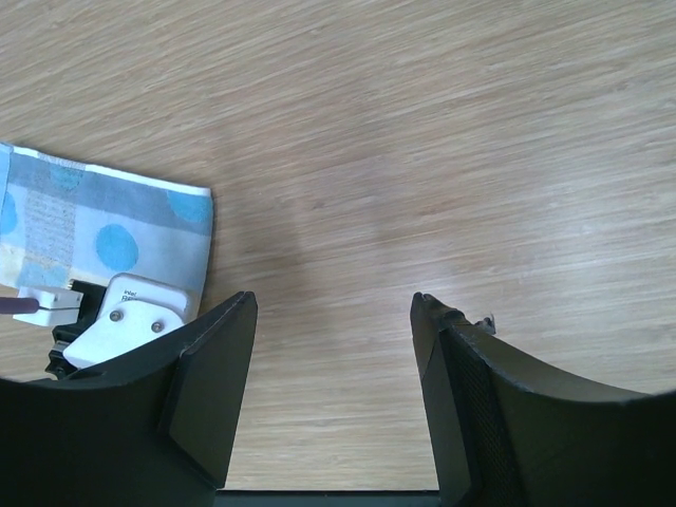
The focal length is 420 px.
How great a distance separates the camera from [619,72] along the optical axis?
10.01 inches

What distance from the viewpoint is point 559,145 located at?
270 mm

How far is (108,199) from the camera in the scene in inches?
14.12

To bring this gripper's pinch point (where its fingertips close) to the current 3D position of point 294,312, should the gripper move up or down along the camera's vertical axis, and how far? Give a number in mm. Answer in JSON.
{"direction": "down", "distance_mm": 31}

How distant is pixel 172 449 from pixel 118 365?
0.064 ft

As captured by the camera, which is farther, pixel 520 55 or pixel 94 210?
pixel 94 210

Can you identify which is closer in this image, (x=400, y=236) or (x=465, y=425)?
(x=465, y=425)

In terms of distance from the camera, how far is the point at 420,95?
0.949ft

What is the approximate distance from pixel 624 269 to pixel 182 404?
0.950ft

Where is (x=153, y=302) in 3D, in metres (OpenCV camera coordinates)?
(-0.091, 0.024, 0.202)

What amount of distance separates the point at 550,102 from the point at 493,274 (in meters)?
0.119

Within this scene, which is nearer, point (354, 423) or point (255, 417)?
point (354, 423)

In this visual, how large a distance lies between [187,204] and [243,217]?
1.84 inches

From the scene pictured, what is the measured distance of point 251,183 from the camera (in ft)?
1.101

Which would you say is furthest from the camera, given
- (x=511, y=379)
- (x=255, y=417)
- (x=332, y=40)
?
(x=255, y=417)

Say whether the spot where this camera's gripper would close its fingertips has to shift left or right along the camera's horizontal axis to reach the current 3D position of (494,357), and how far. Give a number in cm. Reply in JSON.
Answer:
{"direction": "right", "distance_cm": 3.7}

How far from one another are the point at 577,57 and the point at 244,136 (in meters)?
0.240

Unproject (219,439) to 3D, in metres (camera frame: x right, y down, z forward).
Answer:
(-0.032, 0.049, 0.108)

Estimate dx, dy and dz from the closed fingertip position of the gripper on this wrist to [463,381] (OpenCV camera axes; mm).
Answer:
(31, 11, -56)

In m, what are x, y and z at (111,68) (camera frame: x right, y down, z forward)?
(-0.199, -0.161, 0.357)

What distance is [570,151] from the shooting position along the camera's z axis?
0.881 ft

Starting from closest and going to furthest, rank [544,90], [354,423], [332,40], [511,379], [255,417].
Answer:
[511,379] < [544,90] < [332,40] < [354,423] < [255,417]

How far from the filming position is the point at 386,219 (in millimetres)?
310

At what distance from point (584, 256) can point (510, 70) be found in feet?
0.438

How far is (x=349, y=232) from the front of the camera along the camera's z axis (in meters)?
0.319

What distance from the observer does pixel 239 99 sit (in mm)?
328

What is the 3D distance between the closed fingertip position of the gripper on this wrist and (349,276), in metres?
0.176
